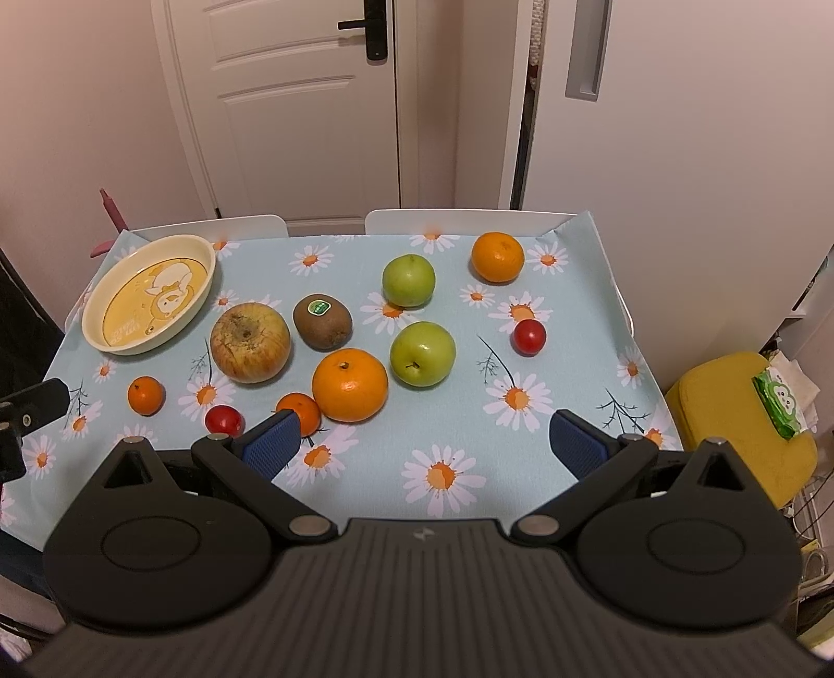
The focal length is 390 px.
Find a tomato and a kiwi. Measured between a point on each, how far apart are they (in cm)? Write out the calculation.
Tomato: pixel (528, 335), depth ~ 34.7 cm
Kiwi: pixel (322, 321), depth ~ 34.3 cm
Difference across the image ~ 18.7 cm
Depth difference = 34.7 - 34.3 = 0.4 cm
Straight-line distance = sqrt(difference across the image**2 + depth difference**2) = sqrt(18.7**2 + 0.4**2) = 18.7 cm
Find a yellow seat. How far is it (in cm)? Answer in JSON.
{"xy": [713, 399], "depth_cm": 67.8}
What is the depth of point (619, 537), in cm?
4.9
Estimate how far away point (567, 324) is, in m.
0.39
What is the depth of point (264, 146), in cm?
121.6
